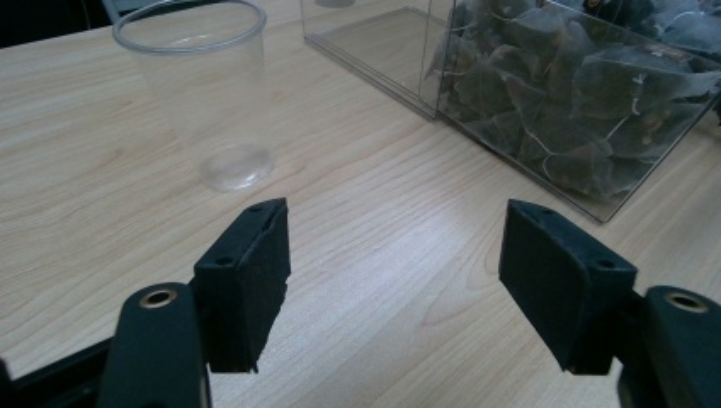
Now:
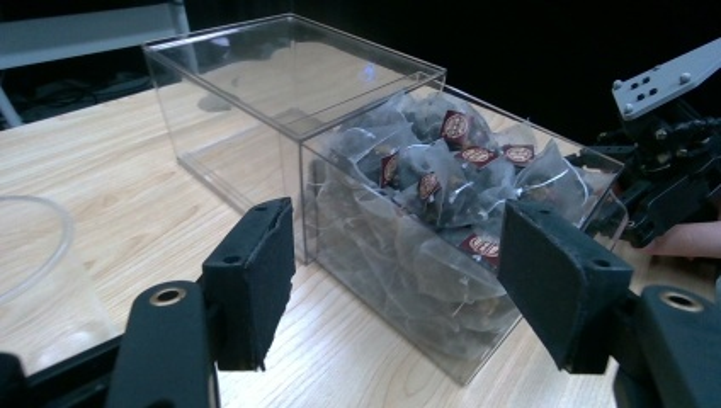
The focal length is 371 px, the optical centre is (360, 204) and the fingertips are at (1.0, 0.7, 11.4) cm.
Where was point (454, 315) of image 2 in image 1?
[609, 137]
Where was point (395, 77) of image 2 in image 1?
out of view
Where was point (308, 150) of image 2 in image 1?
out of view
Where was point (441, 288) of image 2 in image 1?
[601, 102]
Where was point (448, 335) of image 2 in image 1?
[595, 165]
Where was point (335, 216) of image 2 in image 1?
[480, 54]
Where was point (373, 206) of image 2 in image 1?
[533, 21]
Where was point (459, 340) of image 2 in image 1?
[605, 174]
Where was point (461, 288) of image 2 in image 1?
[633, 90]
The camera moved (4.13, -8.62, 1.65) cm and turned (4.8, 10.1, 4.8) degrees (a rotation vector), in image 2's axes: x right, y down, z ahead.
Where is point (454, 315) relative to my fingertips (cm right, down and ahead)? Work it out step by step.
Same point in image 1: (609, 137)
Lens distortion: small
Without the rotation = (609, 137) rotated by (-4.8, -10.1, -4.8) degrees = (517, 157)
Shift in y = 157 - 315 = -158 px
Pixels from centre = 157 - 204 = -47 px
Depth = (focal length * move down - pixels from centre * move ahead) / shift = (371 * (-8.62) - (-47) * 1.65) / (-158) = (-3198.02 - (-77.55)) / (-158) = -3120.47 / (-158) = 19.7 cm
Right of the camera = (x - centre x) * depth / focal length = (454 - 360) * 19.7 / 371 = 5.0 cm
Down from the camera = (y - centre y) * depth / focal length = (315 - 204) * 19.7 / 371 = 5.9 cm
Offset = (right, down, depth) - fingertips = (5.0, 5.9, 19.7) - (1.0, 0.7, 11.4) = (4.0, 5.2, 8.3) cm
Between the fingers? no
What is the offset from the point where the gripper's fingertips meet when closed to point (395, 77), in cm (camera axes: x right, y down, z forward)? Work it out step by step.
Same point in image 1: out of view, so can't triangulate
Depth: about 31.9 cm
Right of the camera = (x - centre x) * depth / focal length = (395 - 360) * 31.9 / 371 = 3.0 cm
Down from the camera = (y - centre y) * depth / focal length = (77 - 204) * 31.9 / 371 = -10.9 cm
Offset = (right, down, depth) - fingertips = (3.0, -10.9, 31.9) - (1.0, 0.7, 11.4) = (2.0, -11.6, 20.5) cm
Between the fingers? no
